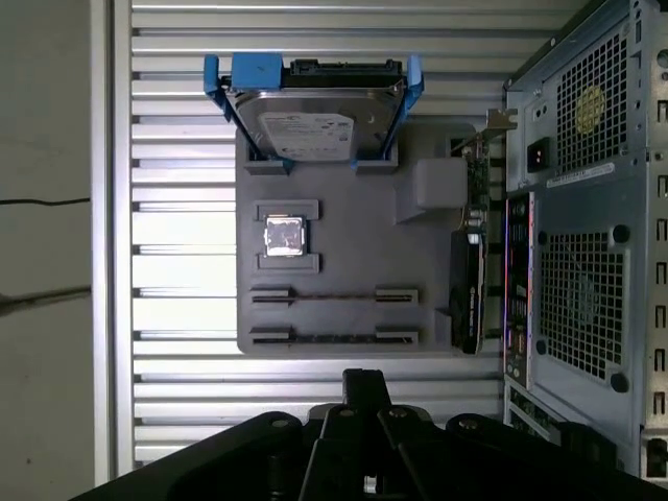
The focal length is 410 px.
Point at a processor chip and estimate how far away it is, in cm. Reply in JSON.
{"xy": [284, 230], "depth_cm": 35.6}
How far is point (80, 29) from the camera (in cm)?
112.1
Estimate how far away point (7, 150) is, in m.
1.110
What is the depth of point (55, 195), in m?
1.106
